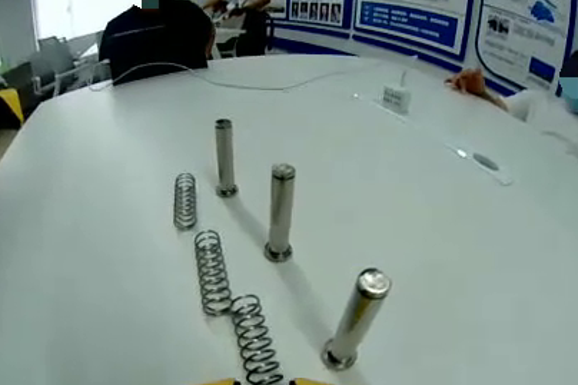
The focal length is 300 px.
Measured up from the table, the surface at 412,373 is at 0.000 m.
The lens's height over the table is 0.131 m.
